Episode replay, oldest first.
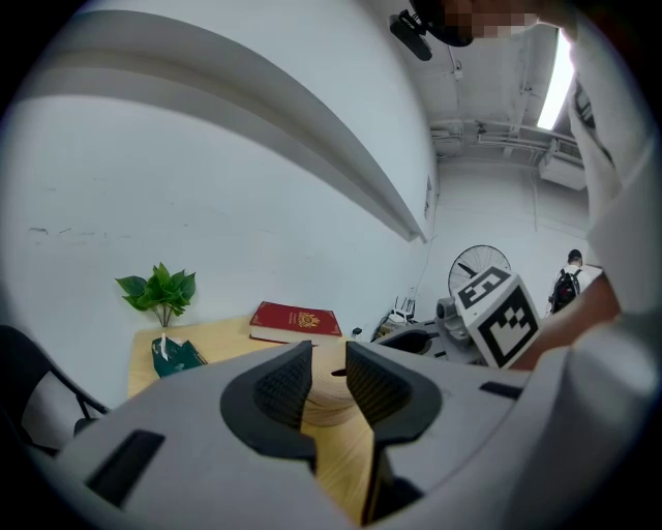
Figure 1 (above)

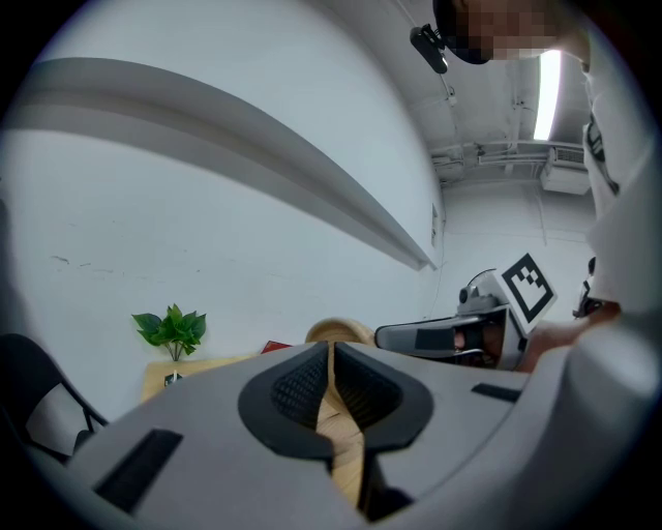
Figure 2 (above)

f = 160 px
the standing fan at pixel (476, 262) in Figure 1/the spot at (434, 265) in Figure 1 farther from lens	the spot at (434, 265) in Figure 1
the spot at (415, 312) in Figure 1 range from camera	238.7 cm
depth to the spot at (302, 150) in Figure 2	46.5 cm
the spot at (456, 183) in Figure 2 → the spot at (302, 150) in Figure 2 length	330.3 cm
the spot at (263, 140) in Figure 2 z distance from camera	42.9 cm
